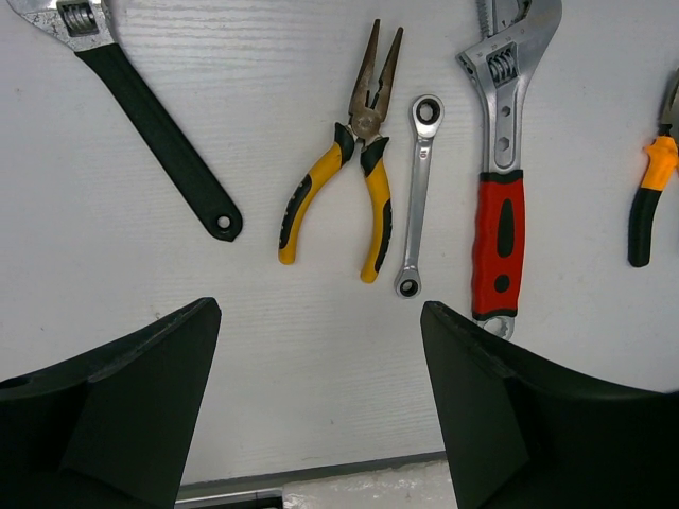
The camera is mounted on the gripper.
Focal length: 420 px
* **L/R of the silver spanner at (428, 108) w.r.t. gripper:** right
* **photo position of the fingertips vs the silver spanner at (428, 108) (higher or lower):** lower
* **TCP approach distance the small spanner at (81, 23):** 16 cm
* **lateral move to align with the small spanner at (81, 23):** left: 13 cm
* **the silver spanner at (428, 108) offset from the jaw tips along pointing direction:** 17 cm
